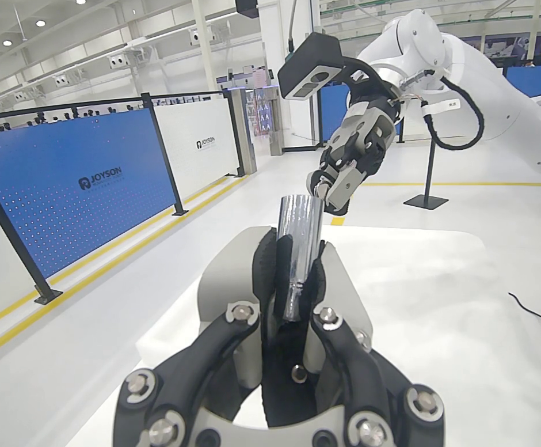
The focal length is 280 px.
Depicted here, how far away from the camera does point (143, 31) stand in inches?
224.77

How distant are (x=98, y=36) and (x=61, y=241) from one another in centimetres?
552.4

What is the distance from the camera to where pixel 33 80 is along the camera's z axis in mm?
5311

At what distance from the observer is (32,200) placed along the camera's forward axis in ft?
5.801

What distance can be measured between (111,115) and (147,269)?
129.4cm

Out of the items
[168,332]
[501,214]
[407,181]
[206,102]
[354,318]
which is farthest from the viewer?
[206,102]

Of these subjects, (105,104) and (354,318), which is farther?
(105,104)

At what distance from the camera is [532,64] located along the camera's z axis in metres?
3.896

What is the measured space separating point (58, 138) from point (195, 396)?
8.027 ft

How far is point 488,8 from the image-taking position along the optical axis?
5.131 meters

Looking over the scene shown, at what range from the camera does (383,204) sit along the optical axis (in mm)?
2592

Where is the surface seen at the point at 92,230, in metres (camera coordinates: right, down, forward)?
(-1.417, 0.054, 2.156)

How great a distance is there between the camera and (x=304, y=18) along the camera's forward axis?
443.5cm

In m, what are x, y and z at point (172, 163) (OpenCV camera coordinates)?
(-1.030, -0.632, 2.959)

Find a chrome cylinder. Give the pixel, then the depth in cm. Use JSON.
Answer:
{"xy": [298, 246], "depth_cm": 11.4}

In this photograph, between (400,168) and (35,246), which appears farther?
(400,168)

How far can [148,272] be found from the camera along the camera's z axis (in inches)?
78.03

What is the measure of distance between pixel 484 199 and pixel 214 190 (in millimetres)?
2957
